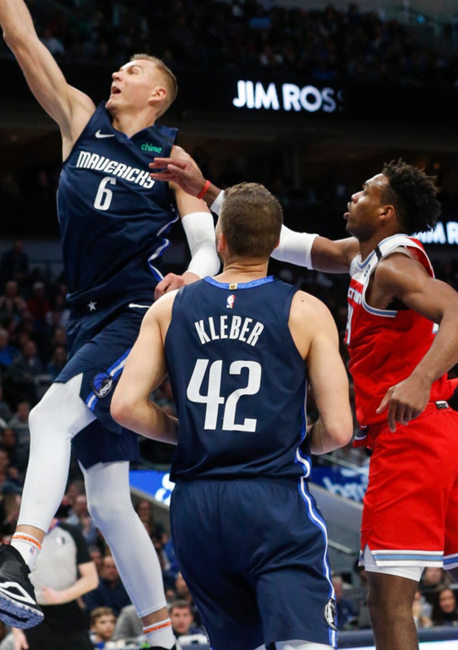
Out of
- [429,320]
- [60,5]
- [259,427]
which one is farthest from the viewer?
[60,5]

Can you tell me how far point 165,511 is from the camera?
14028mm

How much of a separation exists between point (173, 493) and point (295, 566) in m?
0.54

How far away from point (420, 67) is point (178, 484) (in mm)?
20441

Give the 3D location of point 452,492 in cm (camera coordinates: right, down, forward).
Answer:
(95, 71, 493)

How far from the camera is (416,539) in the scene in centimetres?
470

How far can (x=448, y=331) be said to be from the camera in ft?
14.7

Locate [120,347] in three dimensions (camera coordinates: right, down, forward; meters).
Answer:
(-0.46, 0.10, 4.95)

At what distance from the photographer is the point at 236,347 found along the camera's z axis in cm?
386

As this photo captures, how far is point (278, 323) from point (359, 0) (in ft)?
75.3

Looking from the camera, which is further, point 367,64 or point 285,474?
point 367,64

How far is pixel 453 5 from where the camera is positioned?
85.4 feet

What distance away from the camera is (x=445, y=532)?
4.95m

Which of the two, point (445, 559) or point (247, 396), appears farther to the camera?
point (445, 559)

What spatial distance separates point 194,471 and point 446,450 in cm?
140

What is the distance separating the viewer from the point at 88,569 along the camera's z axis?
8.44 m

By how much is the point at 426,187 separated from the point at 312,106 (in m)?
16.3

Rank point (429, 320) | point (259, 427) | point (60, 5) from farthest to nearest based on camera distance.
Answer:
point (60, 5) → point (429, 320) → point (259, 427)

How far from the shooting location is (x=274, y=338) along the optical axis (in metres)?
3.87

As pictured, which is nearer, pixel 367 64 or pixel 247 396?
pixel 247 396

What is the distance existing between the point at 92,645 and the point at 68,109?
421 cm

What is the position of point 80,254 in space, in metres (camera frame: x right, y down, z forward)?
(-0.66, -0.32, 5.17)

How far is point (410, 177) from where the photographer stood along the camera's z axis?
16.7 ft
